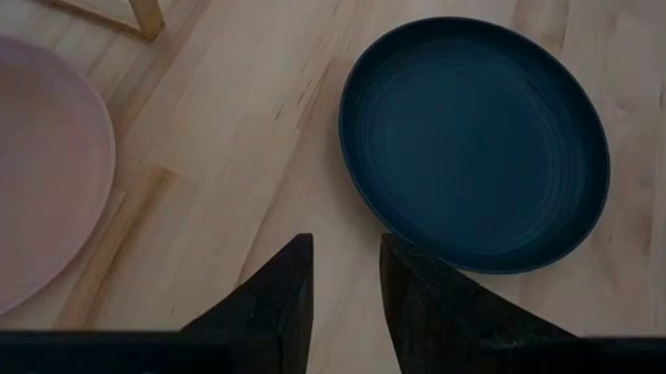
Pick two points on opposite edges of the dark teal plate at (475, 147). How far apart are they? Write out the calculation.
Real size ≈ 19.8 cm
Edge pixels: (347, 80), (602, 207)
Size in pixels = √((602 − 347)² + (207 − 80)²) = 285 px
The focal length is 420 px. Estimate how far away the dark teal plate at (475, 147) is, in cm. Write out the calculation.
Distance from the camera = focal length × real size / size in pixels = 420 × 19.8 / 285 = 29.2 cm
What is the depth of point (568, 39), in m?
0.372
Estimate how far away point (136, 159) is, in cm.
28.8
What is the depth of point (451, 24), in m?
0.324
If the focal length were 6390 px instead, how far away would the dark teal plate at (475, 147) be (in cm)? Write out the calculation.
Distance from the camera = focal length × real size / size in pixels = 6390 × 19.8 / 285 = 443.9 cm
